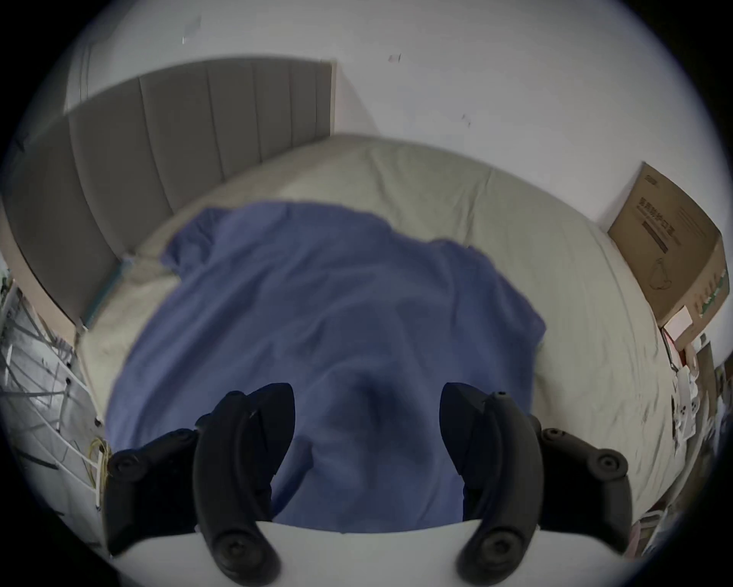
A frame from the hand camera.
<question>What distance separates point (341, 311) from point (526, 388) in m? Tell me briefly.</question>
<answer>~0.194 m</answer>
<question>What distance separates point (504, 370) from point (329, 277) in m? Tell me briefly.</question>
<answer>~0.200 m</answer>
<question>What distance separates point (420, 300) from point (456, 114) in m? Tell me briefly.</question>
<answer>~0.905 m</answer>
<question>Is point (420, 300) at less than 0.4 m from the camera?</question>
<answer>Yep</answer>
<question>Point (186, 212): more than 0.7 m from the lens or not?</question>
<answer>Nope</answer>
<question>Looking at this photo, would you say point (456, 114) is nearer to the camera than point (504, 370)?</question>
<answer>Nope</answer>
